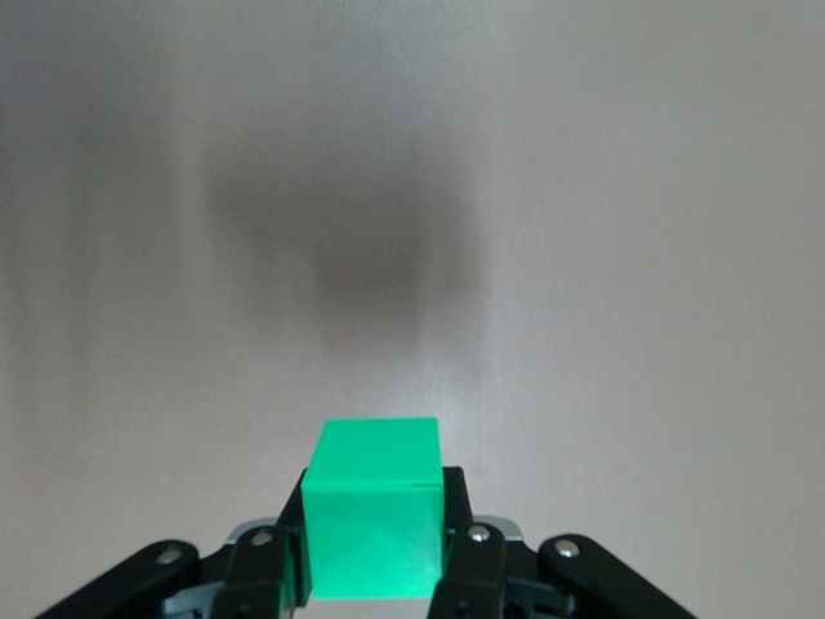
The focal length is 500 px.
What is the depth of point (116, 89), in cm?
25.7
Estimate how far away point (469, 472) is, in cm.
27.6
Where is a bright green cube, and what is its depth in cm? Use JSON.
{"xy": [374, 480], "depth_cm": 12.4}
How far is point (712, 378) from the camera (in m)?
0.274
